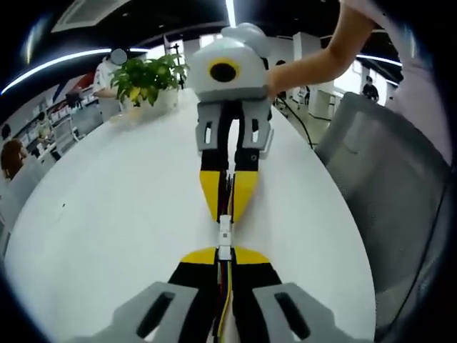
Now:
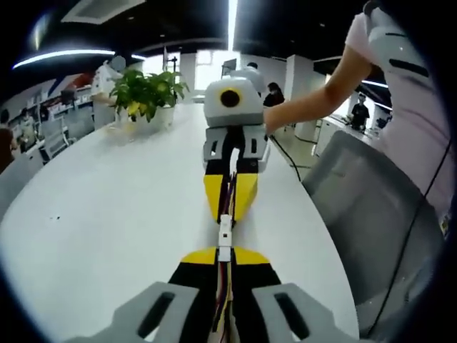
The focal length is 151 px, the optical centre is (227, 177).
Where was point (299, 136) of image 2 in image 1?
[313, 113]
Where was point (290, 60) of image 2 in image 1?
[296, 38]
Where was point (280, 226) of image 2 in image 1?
[290, 196]
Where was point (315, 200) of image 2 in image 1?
[331, 171]
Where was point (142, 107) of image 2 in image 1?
[143, 92]
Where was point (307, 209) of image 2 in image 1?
[322, 178]
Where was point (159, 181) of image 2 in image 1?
[160, 157]
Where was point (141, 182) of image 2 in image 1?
[142, 161]
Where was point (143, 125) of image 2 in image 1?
[148, 109]
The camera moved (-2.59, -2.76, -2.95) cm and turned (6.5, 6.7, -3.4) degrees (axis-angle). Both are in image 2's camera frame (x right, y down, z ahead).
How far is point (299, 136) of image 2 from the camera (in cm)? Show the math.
Same point in image 1: (313, 113)
Lens distortion: too large to triangulate
Estimated depth ≈ 355.9 cm
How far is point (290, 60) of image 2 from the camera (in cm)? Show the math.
Same point in image 1: (296, 38)
Lens distortion: too large to triangulate
Estimated depth ≈ 381.0 cm
